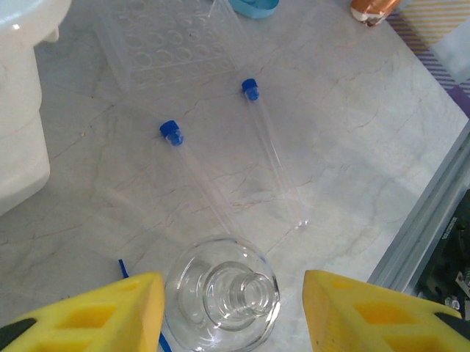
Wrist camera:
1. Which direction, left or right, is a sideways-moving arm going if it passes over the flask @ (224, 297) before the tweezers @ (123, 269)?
Left.
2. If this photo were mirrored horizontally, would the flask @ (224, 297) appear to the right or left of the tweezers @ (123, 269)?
Left.
